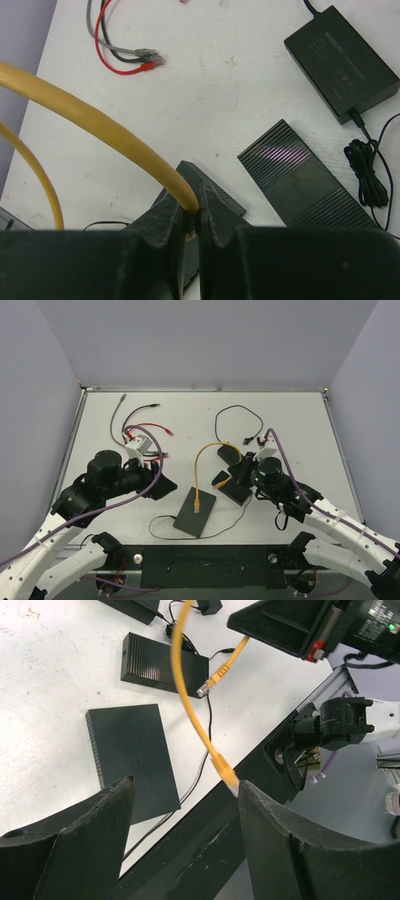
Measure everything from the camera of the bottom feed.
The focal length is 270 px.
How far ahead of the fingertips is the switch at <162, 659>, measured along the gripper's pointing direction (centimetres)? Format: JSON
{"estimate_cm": 28.8}

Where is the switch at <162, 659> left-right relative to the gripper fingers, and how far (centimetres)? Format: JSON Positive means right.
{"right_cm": -4.7}

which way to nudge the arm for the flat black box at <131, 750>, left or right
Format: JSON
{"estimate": "left"}

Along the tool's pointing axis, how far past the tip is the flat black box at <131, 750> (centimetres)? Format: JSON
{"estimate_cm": 15.3}

